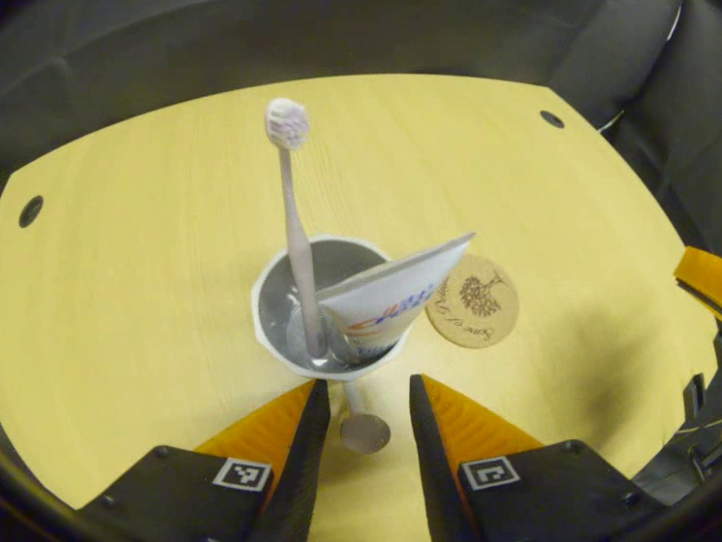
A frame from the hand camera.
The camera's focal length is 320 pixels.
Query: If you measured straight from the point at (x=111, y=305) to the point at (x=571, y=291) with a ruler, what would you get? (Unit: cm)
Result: About 50.5 centimetres.
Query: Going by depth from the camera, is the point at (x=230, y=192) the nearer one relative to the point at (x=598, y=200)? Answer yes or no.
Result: Yes.
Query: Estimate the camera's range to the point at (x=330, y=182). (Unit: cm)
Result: About 34.4 centimetres.
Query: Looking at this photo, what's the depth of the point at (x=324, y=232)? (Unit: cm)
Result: About 30.9 centimetres.
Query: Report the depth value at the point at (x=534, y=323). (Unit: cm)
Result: About 28.3 centimetres.
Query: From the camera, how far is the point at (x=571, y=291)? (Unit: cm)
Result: About 30.7 centimetres.
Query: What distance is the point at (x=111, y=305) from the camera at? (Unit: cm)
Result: About 23.7 centimetres.
